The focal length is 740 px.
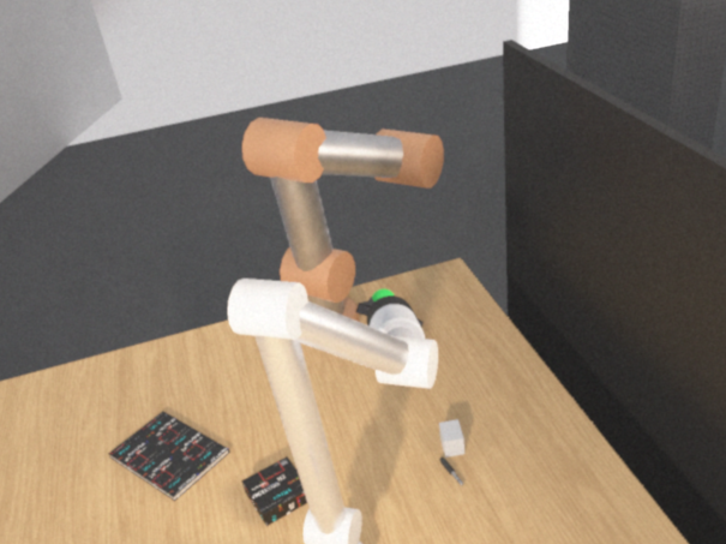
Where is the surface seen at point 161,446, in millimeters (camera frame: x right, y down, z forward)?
(-353, 305, 1301)

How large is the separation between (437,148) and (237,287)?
77.1 centimetres

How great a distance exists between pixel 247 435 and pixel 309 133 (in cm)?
53.9

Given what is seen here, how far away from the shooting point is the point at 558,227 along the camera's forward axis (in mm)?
1442

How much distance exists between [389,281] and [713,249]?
2.590 ft

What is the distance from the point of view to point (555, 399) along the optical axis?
1285 millimetres

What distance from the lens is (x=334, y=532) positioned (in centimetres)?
96.9

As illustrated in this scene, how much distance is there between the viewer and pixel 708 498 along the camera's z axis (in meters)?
1.160

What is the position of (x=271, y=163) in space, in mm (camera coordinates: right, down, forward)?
(-156, -186, 1275)

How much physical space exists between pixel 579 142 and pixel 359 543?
76.1 centimetres

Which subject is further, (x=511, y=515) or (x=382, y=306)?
(x=511, y=515)

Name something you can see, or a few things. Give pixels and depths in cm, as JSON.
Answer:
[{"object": "book", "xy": [168, 454], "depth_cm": 128.2}, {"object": "box", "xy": [275, 490], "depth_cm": 115.7}, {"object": "block", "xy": [451, 438], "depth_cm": 119.0}]

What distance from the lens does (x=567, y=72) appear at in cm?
128.5

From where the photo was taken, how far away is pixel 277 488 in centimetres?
116.0

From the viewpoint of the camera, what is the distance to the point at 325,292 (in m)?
1.422

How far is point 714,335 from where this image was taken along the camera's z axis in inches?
40.89

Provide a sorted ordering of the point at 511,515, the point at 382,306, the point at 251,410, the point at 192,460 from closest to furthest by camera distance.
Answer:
1. the point at 382,306
2. the point at 511,515
3. the point at 192,460
4. the point at 251,410

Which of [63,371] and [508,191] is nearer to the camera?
[63,371]
